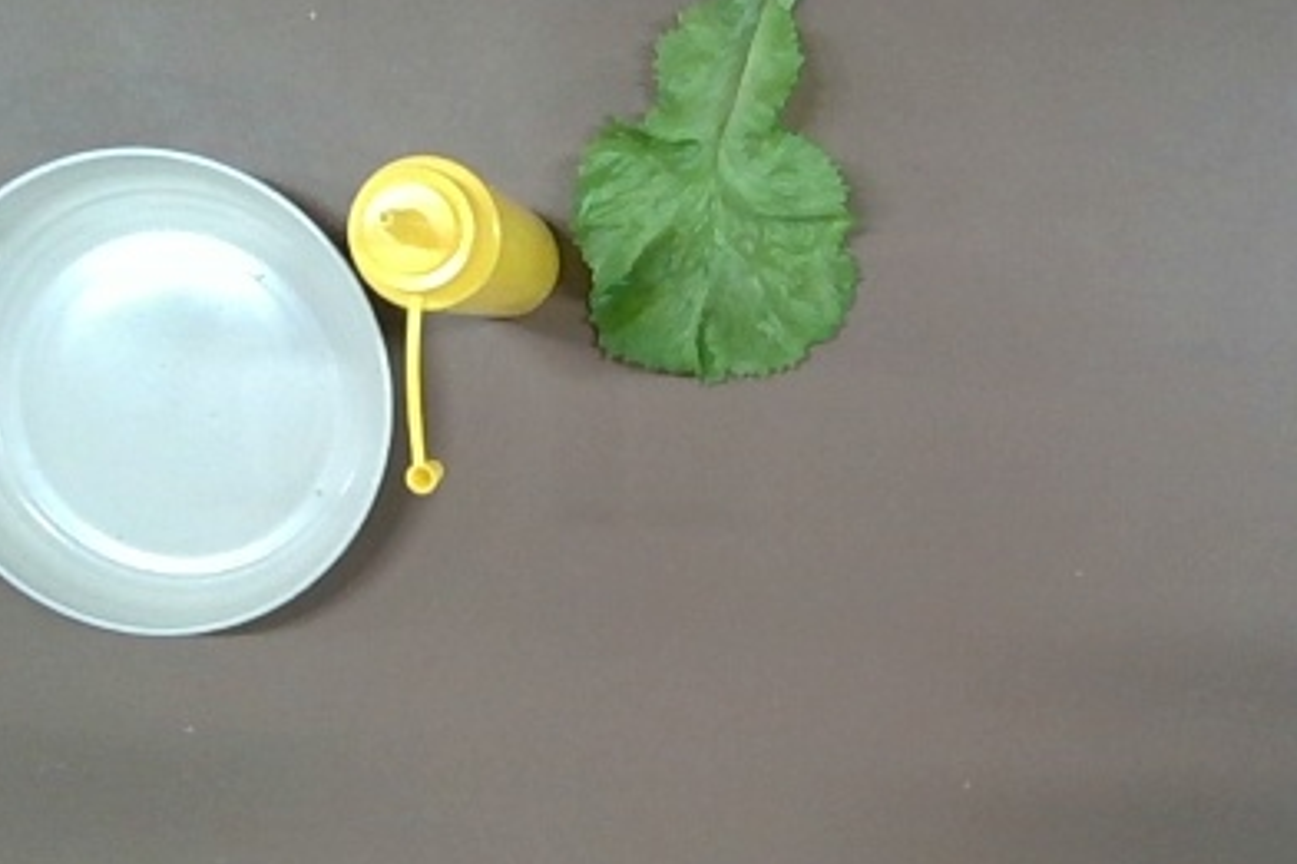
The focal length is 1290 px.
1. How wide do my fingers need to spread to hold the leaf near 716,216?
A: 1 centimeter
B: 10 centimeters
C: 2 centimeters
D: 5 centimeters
B
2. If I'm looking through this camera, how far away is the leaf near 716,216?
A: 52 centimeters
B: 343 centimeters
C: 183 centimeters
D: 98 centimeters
A
